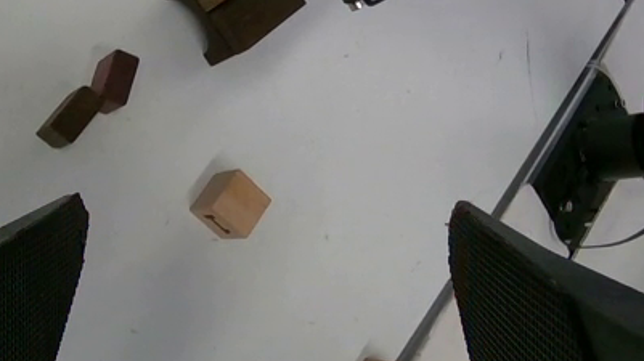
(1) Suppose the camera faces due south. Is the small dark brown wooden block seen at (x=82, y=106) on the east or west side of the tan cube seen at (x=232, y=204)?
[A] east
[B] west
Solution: A
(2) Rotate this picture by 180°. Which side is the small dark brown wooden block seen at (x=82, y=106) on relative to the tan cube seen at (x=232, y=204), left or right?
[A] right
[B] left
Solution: A
